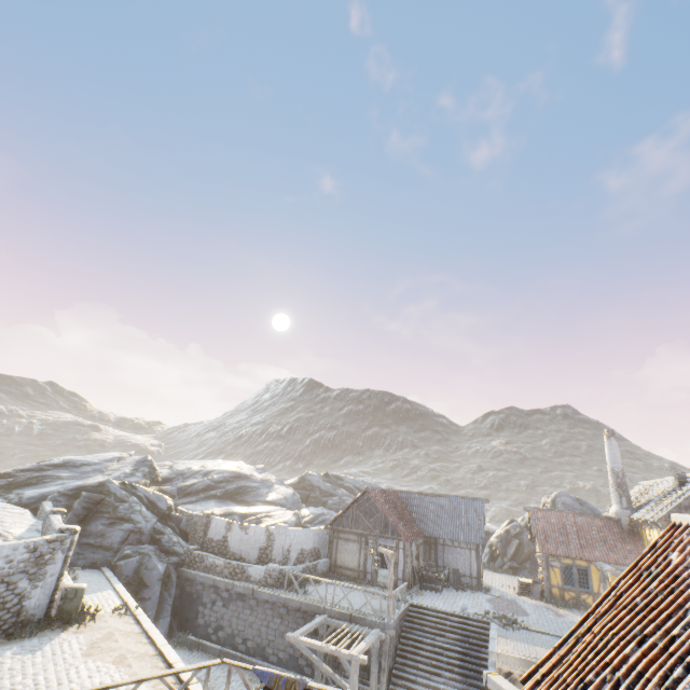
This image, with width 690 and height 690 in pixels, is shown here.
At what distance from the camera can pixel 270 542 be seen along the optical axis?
21.7 m

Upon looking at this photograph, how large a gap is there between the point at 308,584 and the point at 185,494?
16.4m

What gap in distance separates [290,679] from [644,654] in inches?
323

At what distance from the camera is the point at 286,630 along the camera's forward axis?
1830 cm

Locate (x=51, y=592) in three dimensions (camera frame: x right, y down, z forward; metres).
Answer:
(-11.21, 9.44, 13.16)

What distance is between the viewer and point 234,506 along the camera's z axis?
3125cm

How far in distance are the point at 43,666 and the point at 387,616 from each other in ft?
44.0

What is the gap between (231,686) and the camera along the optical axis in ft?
53.2

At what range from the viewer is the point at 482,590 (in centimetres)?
2436

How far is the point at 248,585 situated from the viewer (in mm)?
19969

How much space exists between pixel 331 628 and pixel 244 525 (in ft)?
28.5

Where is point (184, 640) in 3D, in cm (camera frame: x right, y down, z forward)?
(-911, 1683, 1962)

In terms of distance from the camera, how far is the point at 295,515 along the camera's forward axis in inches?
1137

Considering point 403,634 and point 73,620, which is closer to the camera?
point 73,620

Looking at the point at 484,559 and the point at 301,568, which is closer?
the point at 301,568

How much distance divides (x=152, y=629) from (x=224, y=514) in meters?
15.7

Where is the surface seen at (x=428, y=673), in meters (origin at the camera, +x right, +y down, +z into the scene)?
(4.02, 15.80, 16.61)

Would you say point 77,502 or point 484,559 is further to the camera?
point 484,559

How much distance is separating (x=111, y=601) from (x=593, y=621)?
62.8 ft

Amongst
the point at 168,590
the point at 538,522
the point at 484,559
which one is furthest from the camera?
the point at 484,559

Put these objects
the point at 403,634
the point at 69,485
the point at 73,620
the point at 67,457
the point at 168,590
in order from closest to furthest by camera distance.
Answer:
the point at 73,620 → the point at 403,634 → the point at 168,590 → the point at 69,485 → the point at 67,457

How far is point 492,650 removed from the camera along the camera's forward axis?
14922 mm

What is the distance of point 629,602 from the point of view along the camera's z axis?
579 centimetres
